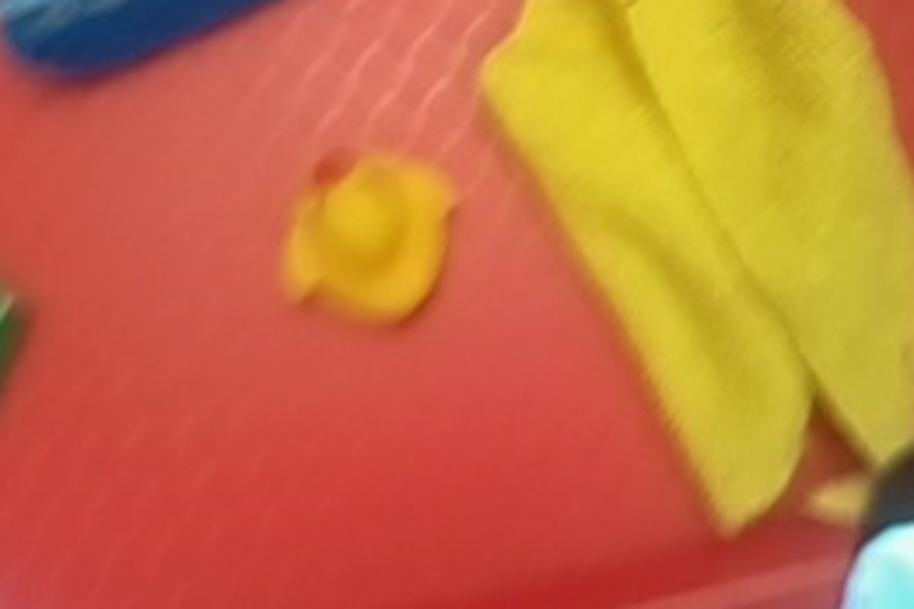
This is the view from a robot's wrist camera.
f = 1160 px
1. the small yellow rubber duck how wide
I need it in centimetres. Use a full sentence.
The real width of the small yellow rubber duck is roughly 3.0cm.
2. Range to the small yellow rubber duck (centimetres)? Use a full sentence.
Measured from the camera, the small yellow rubber duck is 22.9cm away.
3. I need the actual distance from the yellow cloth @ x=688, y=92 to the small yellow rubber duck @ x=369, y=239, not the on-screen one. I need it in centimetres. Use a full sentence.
The real-world distance between the yellow cloth @ x=688, y=92 and the small yellow rubber duck @ x=369, y=239 is approximately 6.8cm.
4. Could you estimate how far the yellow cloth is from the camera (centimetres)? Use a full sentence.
From the viewpoint of this photo, the yellow cloth is 22.3cm away.
